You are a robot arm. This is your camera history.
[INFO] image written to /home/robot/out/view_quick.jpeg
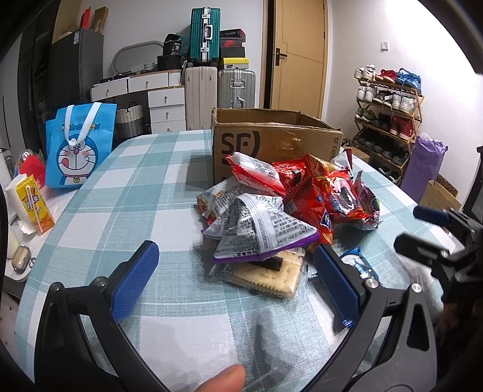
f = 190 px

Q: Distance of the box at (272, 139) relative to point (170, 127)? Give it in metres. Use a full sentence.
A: distance from point (170, 127) to the box at (272, 139) is roughly 2.13 metres
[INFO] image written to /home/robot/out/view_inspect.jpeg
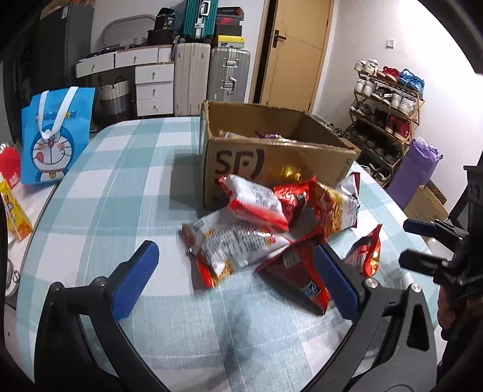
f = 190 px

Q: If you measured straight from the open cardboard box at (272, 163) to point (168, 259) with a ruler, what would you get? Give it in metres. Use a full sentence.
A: The distance from the open cardboard box at (272, 163) to point (168, 259) is 0.20 metres.
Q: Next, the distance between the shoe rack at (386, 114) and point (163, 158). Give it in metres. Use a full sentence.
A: The shoe rack at (386, 114) and point (163, 158) sit about 2.29 metres from each other.
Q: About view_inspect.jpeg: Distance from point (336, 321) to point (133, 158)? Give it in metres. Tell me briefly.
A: distance from point (133, 158) to point (336, 321) is roughly 0.53 metres
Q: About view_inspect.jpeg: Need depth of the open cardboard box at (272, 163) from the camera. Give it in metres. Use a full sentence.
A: The open cardboard box at (272, 163) has a depth from the camera of 0.26 metres.
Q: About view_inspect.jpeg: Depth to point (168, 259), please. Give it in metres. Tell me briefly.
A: From the lens, point (168, 259) is about 0.24 metres away.
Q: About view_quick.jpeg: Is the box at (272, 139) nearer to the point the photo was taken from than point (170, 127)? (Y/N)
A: Y
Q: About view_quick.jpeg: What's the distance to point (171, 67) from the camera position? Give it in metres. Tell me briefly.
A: The depth of point (171, 67) is 1.89 metres.
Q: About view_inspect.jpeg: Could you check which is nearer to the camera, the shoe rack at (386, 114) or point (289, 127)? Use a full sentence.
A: Between the shoe rack at (386, 114) and point (289, 127), the one that comes first in depth is point (289, 127).
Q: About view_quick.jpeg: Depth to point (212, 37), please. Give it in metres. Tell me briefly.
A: Looking through the camera, point (212, 37) is about 1.91 metres away.
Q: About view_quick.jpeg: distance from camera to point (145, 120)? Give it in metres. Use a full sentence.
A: By my estimate, point (145, 120) is 2.14 metres from the camera.
